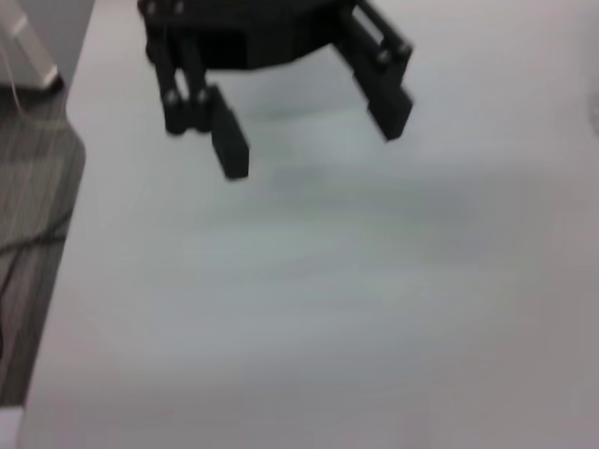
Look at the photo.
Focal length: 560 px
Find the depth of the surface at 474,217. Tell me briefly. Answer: 31.4 centimetres.
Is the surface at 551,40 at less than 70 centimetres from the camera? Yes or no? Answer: Yes.
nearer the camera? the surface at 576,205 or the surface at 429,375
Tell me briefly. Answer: The surface at 429,375 is nearer.
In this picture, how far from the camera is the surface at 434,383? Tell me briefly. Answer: Looks like 26.2 centimetres.
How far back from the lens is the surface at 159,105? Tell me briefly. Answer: Its depth is about 39.0 centimetres.
